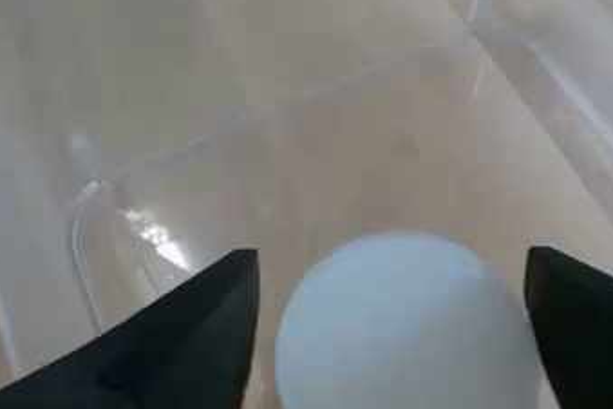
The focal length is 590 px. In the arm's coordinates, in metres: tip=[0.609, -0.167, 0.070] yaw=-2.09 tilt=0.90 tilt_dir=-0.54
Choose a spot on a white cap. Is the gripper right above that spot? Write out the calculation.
White cap: pixel (409, 355)
Going straight down, the gripper lands at: (405, 269)
Gap right in the picture ~ -0.001 m
Gap up in the picture ~ -0.018 m
Picture right, in the arm's axes = (cos(yaw), sin(yaw)) = (cos(-2.09), sin(-2.09)) = (-0.496, -0.868)
Picture up, in the arm's axes = (-sin(yaw), cos(yaw)) = (0.868, -0.496)
Move = gap right * picture right + gap up * picture up = -0.001 * (-0.496, -0.868) + (-0.018) * (0.868, -0.496) = (-0.015, 0.010) m
New position = tip + move = (0.609, -0.167) + (-0.015, 0.010) = (0.594, -0.157) m
Distance to move = sqrt((-0.015)**2 + 0.010**2) = 0.018 m
Lined up (within 0.02 m)? 0.018 < 0.02, so yes
